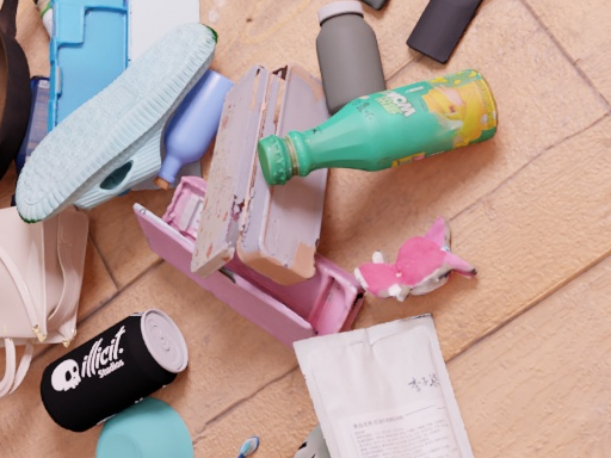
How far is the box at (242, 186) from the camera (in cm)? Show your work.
Opposite edges: (291, 64), (259, 273)
True span ≈ 19.9 cm
Span in pixels = sqrt((291 - 259)^2 + (273 - 64)^2) = 211 px
Focal length ≈ 1100 px
Depth = focal length * true span / span in pixels = 1100 * 19.9 / 211 = 103.7 cm
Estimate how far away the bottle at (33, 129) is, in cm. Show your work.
Opposite edges: (38, 76), (20, 172)
True span ≈ 11.2 cm
Span in pixels = sqrt((38 - 20)^2 + (172 - 76)^2) = 98 px
Depth = focal length * true span / span in pixels = 1100 * 11.2 / 98 = 125.7 cm
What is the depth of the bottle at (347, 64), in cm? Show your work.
Opposite edges: (336, 0), (355, 98)
True span ≈ 9.7 cm
Span in pixels = sqrt((355 - 336)^2 + (98 - 0)^2) = 100 px
Depth = focal length * true span / span in pixels = 1100 * 9.7 / 100 = 106.7 cm
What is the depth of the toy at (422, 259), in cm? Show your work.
Opposite edges: (357, 280), (450, 230)
True span ≈ 9.6 cm
Span in pixels = sqrt((450 - 357)^2 + (280 - 230)^2) = 106 px
Depth = focal length * true span / span in pixels = 1100 * 9.6 / 106 = 99.6 cm
